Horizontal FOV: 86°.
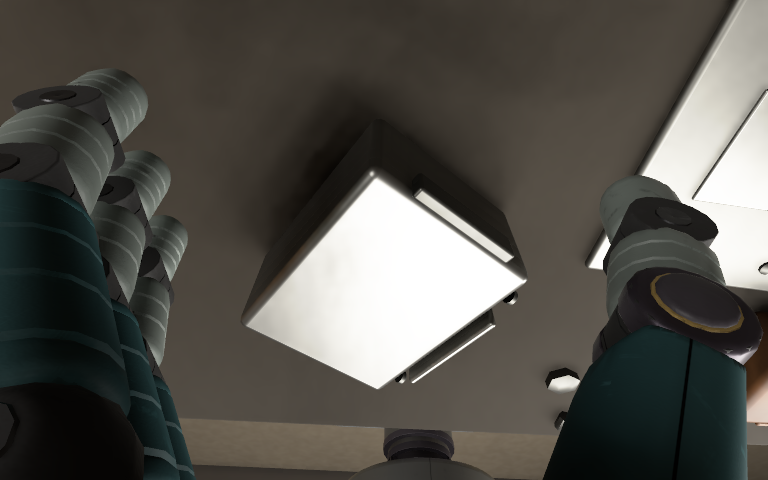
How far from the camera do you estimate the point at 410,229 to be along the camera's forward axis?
224mm

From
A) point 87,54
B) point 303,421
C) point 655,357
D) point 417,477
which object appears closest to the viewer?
point 655,357

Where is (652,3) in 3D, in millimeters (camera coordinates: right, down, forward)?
(145, -127, 224)

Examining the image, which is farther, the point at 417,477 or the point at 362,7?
the point at 417,477

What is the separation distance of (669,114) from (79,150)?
30.0 centimetres

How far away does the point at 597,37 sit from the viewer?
234 millimetres

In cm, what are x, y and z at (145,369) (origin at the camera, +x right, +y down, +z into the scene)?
(-6.3, 3.4, 11.0)

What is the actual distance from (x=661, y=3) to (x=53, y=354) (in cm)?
29.4

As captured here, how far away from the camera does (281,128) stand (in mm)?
270

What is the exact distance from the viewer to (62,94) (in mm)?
141

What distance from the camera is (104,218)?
0.149 meters

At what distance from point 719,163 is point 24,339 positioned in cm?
34.3

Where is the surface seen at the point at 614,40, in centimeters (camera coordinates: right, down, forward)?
(13.0, -11.3, 23.5)

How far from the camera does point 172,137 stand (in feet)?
0.903

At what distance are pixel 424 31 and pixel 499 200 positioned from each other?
0.411 ft

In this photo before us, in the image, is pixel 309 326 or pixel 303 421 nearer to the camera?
pixel 309 326

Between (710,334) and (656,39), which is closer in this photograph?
(710,334)

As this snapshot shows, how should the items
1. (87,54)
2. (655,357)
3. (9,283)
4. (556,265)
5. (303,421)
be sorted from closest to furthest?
1. (9,283)
2. (655,357)
3. (87,54)
4. (556,265)
5. (303,421)

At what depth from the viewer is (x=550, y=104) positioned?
0.257 m

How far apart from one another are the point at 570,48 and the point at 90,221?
248 millimetres

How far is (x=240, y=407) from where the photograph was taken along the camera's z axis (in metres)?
0.465

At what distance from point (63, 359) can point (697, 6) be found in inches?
12.06

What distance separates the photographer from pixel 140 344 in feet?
0.386
